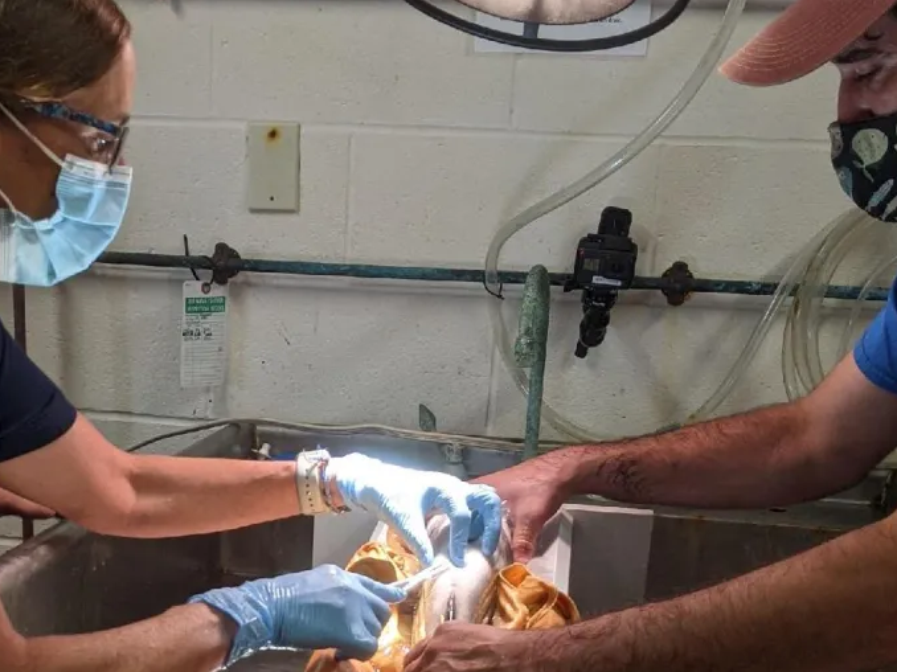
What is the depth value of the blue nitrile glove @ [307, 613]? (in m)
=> around 1.06 m
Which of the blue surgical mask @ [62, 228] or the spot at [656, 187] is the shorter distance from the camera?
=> the blue surgical mask @ [62, 228]
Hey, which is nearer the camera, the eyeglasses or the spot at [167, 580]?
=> the eyeglasses
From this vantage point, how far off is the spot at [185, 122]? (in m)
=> around 1.56 m
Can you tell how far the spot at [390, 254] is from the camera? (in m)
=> around 1.55 m
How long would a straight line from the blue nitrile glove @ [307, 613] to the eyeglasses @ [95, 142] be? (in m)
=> around 0.37 m
